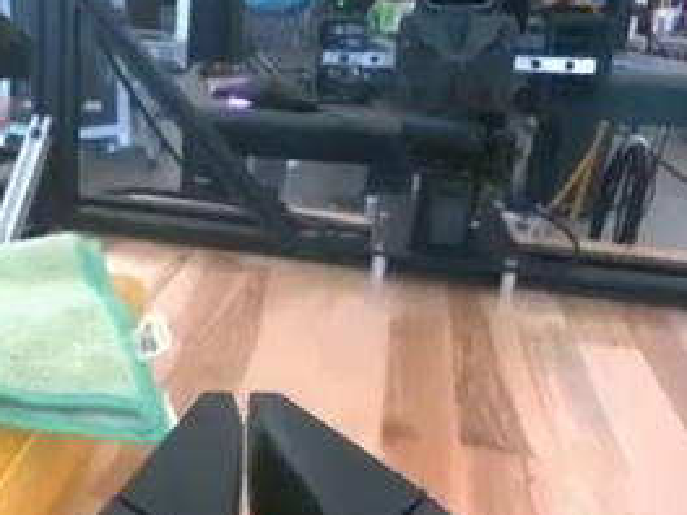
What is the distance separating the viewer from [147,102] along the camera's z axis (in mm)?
766

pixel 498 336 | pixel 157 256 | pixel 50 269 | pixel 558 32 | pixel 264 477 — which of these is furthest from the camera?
pixel 157 256

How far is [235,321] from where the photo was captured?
24.58 inches

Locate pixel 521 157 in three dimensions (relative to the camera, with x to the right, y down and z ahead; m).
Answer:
(0.140, -0.082, 0.744)

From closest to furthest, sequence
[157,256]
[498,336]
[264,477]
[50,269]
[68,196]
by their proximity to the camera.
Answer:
[264,477] → [50,269] → [498,336] → [157,256] → [68,196]

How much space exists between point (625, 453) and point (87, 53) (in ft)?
1.815

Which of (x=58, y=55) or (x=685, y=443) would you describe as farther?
(x=58, y=55)

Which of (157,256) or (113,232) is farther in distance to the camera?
(113,232)

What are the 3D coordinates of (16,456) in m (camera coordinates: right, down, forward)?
(-0.134, 0.082, 0.327)

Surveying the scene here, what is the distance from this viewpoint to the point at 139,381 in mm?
352

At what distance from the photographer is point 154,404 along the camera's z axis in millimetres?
349

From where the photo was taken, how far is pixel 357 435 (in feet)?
1.589

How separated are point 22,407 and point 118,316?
8.8cm

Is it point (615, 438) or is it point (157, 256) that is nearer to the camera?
point (615, 438)

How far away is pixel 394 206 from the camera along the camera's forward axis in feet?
2.928

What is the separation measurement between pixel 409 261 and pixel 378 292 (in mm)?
60

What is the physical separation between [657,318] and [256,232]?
0.336m

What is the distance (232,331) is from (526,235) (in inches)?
13.47

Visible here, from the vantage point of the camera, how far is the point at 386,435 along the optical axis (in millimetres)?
490

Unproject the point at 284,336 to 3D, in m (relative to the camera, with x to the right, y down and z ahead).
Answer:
(-0.044, 0.056, 0.604)

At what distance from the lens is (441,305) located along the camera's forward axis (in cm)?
70.7

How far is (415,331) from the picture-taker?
2.119 feet

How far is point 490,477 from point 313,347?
172 mm
